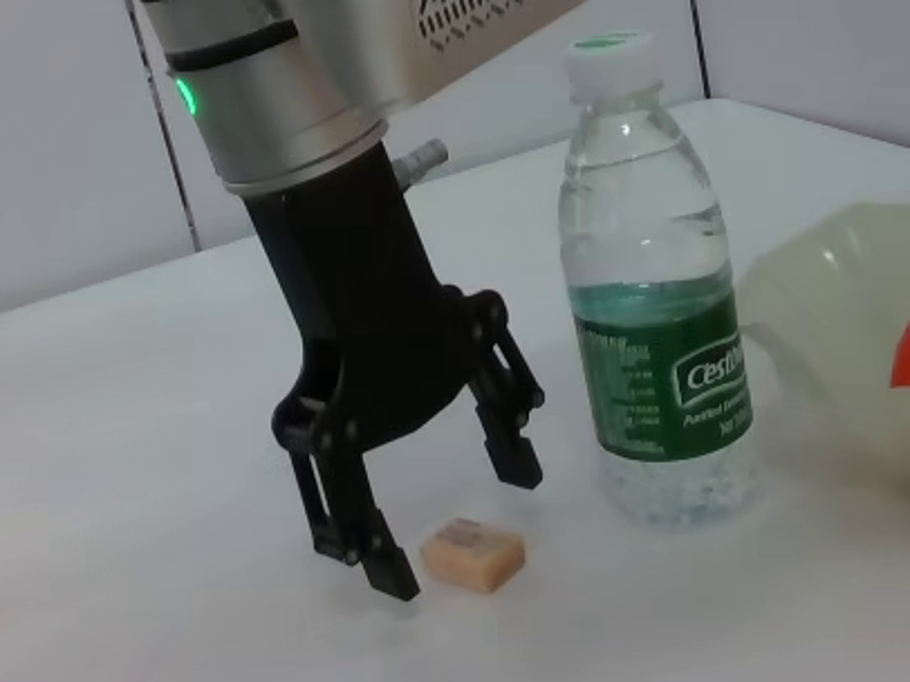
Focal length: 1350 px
the bottle distance from lens (cm):
47
the bottle longest dimension (cm):
18
width (the bottle) (cm):
6
real length of the small tan eraser block (cm):
3
the small tan eraser block grip opening (cm):
2
camera-to-small tan eraser block distance (cm):
48
